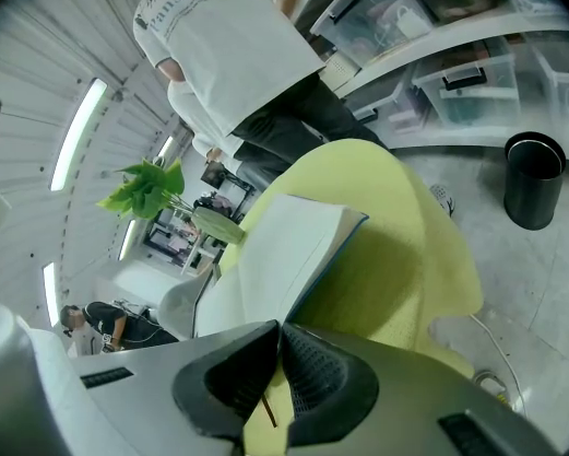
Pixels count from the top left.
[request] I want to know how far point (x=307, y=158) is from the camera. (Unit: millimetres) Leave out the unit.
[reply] 308
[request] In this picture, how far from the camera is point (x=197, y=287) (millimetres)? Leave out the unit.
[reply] 851
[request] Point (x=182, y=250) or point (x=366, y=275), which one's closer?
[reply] point (x=366, y=275)
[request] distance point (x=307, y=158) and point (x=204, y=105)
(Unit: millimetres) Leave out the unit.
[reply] 413
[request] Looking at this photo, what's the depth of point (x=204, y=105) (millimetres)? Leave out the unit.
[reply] 434
